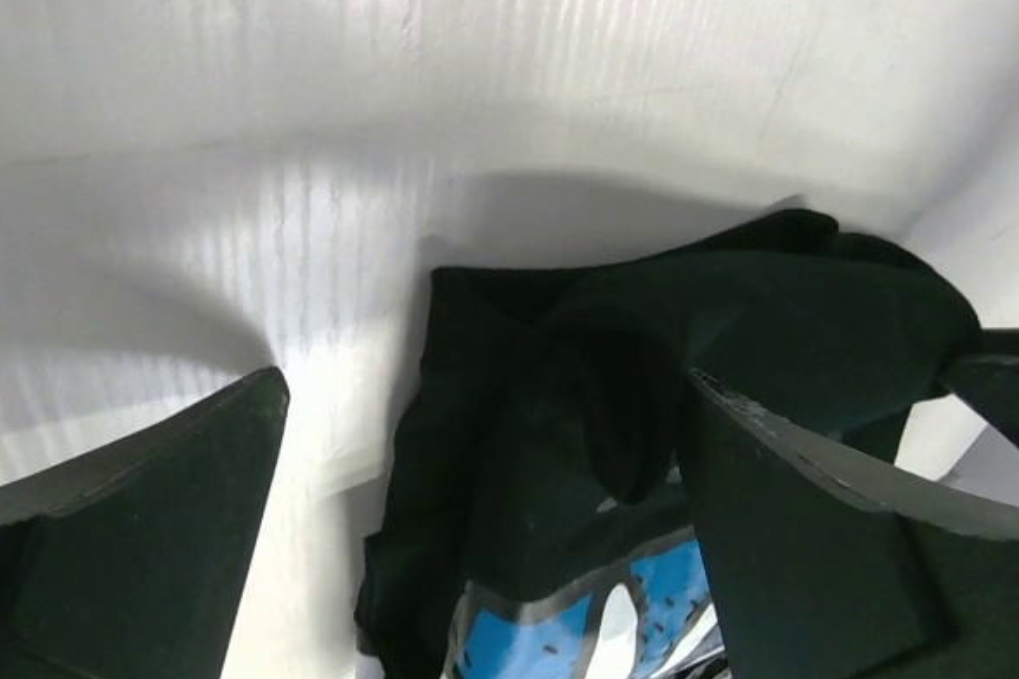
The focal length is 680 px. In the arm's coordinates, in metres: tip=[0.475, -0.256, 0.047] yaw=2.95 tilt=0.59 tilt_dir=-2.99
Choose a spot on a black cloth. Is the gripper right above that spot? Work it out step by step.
Black cloth: pixel (534, 475)
Spot straight below the gripper: (412, 338)
Offset right in the picture: about 0.016 m
Offset up in the picture: about -0.029 m
Picture right, in the arm's axes = (cos(yaw), sin(yaw)) = (cos(2.95), sin(2.95)) = (-0.982, 0.190)
Picture up, in the arm's axes = (-sin(yaw), cos(yaw)) = (-0.190, -0.982)
Move = offset right * picture right + offset up * picture up = 0.016 * (-0.982, 0.190) + (-0.029) * (-0.190, -0.982) = (-0.010, 0.032) m
Goal = tip + move = (0.475, -0.256) + (-0.010, 0.032) = (0.465, -0.224) m
Length of the move = sqrt((-0.010)^2 + 0.032^2) = 0.034 m
Lined up (within 0.02 m)? 0.034 >= 0.02, so no
